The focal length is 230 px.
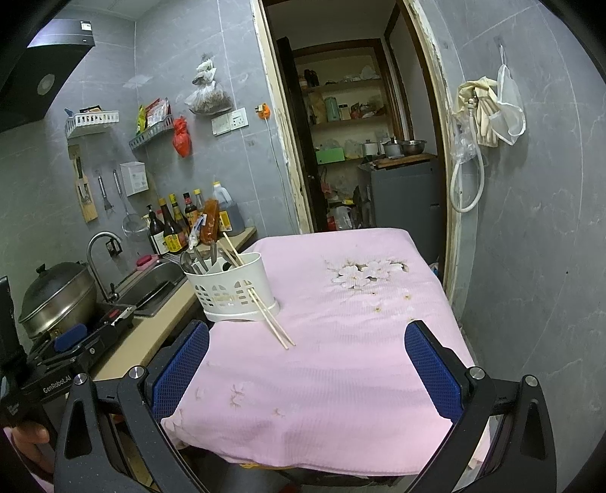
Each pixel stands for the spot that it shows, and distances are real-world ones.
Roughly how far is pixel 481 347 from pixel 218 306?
47.39 inches

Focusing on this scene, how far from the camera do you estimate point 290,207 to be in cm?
102.4

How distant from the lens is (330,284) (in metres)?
0.537

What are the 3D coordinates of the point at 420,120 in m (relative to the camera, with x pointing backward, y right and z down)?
(-1.386, 0.875, -1.022)

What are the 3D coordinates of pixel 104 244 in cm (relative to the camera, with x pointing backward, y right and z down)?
(-72.7, -86.4, -5.2)

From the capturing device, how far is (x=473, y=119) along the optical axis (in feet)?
1.872

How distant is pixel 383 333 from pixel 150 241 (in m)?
1.110

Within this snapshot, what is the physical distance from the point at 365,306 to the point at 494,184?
77.7 centimetres

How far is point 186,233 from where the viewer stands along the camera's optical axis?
1018mm

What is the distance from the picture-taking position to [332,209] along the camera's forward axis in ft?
6.753

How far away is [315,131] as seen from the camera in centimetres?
204.6

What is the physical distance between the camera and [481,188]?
0.724m

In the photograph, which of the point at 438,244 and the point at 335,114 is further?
the point at 335,114

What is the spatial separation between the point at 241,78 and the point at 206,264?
32.94 inches

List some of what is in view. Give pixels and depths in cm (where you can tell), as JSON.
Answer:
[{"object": "grey tiled wall", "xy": [549, 228]}, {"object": "pink flowered cloth", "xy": [341, 341], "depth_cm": 36.5}, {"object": "white slotted utensil caddy", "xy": [231, 288], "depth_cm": 43.9}]

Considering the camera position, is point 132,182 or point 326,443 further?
point 132,182

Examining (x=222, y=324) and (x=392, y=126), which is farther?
(x=392, y=126)

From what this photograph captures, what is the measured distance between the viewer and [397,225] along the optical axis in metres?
1.345
